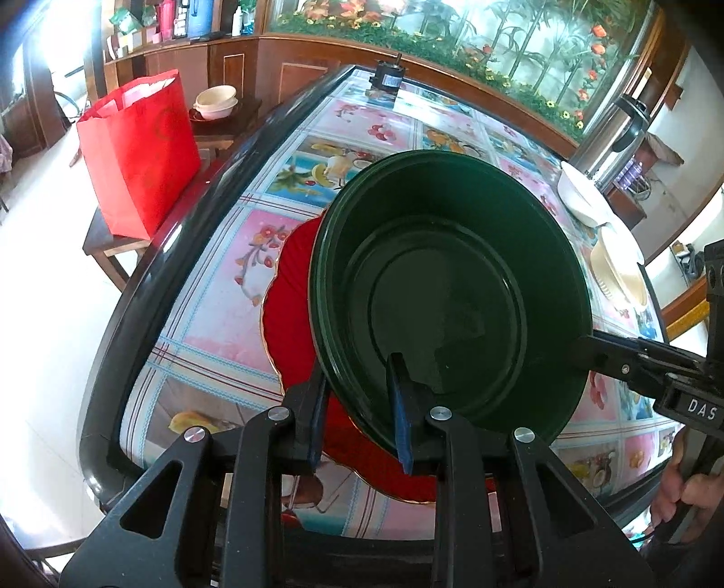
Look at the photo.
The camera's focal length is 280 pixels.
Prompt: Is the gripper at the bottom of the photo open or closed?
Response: The gripper is open, with a gap between its fingers.

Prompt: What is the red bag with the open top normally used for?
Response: It is normally used for carrying things such as shopping or gifts.

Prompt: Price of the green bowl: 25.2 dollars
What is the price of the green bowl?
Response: The green bowl costs 25.2 dollars.

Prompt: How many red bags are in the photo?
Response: There is one red bag.

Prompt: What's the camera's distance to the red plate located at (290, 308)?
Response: Roughly 137 millimetres from the viewpoint.

